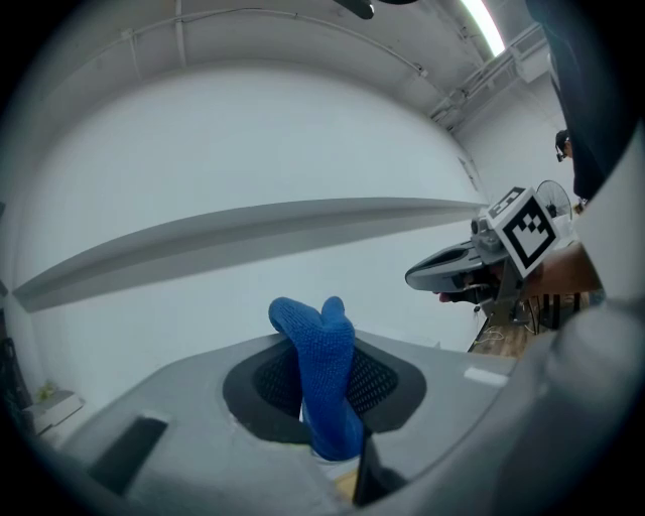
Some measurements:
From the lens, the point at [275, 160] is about 20.7 inches away.
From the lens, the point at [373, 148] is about 29.3 inches away.
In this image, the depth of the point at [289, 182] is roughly 20.7 inches.
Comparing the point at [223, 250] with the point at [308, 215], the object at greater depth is the point at [308, 215].
